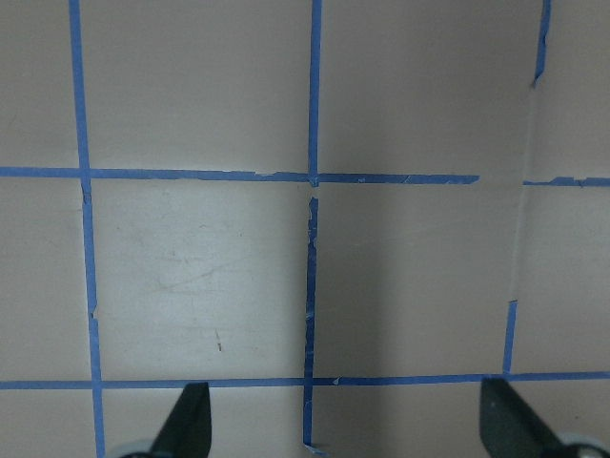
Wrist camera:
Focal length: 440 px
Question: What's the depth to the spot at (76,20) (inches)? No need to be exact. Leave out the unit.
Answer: 17

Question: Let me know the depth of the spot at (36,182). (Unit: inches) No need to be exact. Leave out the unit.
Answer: 18

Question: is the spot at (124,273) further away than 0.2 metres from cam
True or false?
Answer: true

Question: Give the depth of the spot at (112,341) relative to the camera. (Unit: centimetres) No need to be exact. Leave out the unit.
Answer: 50

